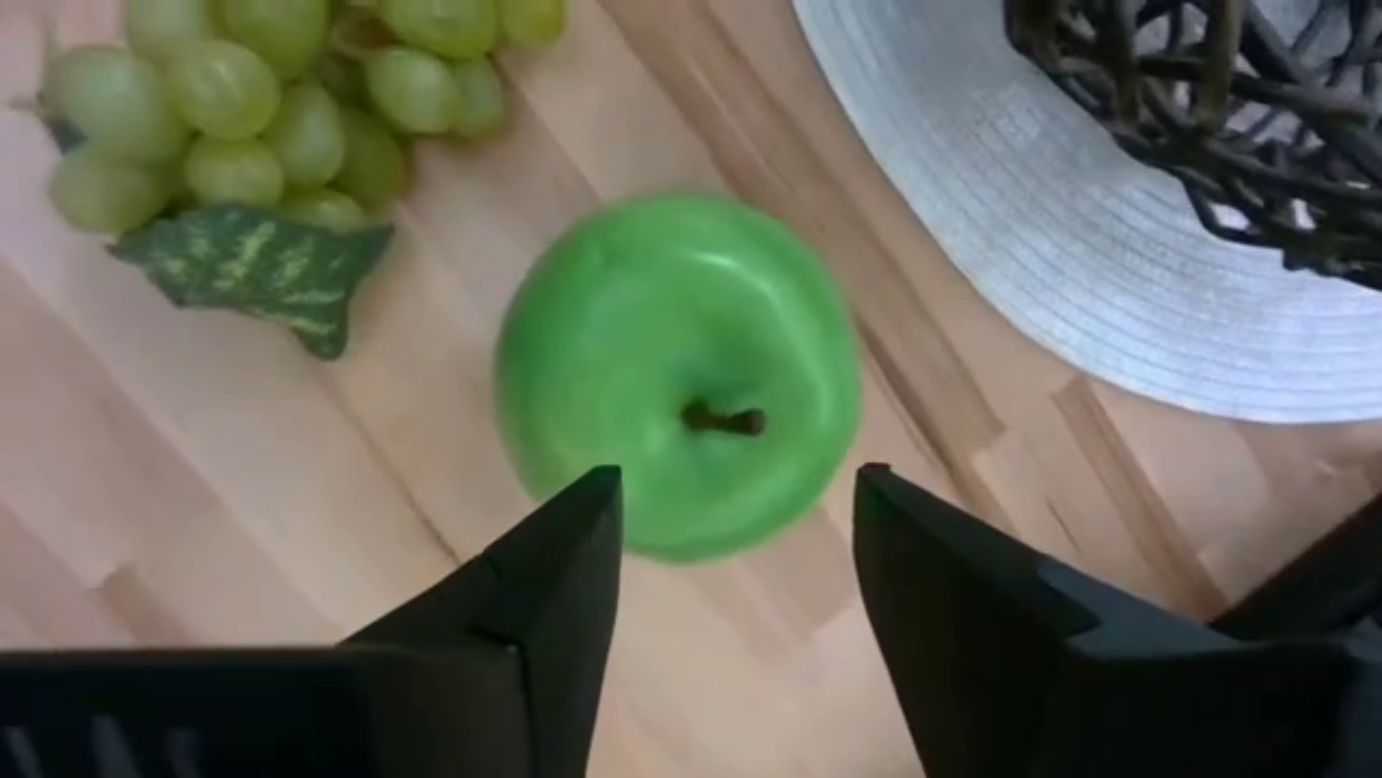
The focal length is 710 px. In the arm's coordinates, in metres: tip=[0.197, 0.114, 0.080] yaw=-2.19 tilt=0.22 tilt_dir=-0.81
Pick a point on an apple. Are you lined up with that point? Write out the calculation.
Apple: pixel (679, 366)
Where the gripper would land: (736, 456)
Offset right in the image ≈ -0.011 m
Offset up in the image ≈ 0.018 m
Image right, in the arm's axes = (cos(yaw), sin(yaw)) = (cos(-2.19), sin(-2.19)) = (-0.580, -0.814)
Image up, in the arm's axes = (-sin(yaw), cos(yaw)) = (0.814, -0.580)
Move = offset right * image right + offset up * image up = -0.011 * (-0.580, -0.814) + 0.018 * (0.814, -0.580) = (0.021, -0.001) m
Goal = tip + move = (0.197, 0.114) + (0.021, -0.001) = (0.218, 0.113) m
Distance to move = sqrt(0.021^2 + (-0.001)^2) = 0.021 m
Lined up (within 0.02 m)? 0.021 >= 0.02, so no
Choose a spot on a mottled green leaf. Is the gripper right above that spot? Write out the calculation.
Mottled green leaf: pixel (227, 258)
Where the gripper would land: (736, 456)
Offset right in the image ≈ -0.105 m
Offset up in the image ≈ 0.038 m
Image right, in the arm's axes = (cos(yaw), sin(yaw)) = (cos(-2.19), sin(-2.19)) = (-0.580, -0.814)
Image up, in the arm's axes = (-sin(yaw), cos(yaw)) = (0.814, -0.580)
Move = offset right * image right + offset up * image up = -0.105 * (-0.580, -0.814) + 0.038 * (0.814, -0.580) = (0.092, 0.063) m
Goal = tip + move = (0.197, 0.114) + (0.092, 0.063) = (0.289, 0.177) m
Distance to move = sqrt(0.092^2 + 0.063^2) = 0.112 m
Lined up (within 0.02 m)? 0.112 >= 0.02, so no
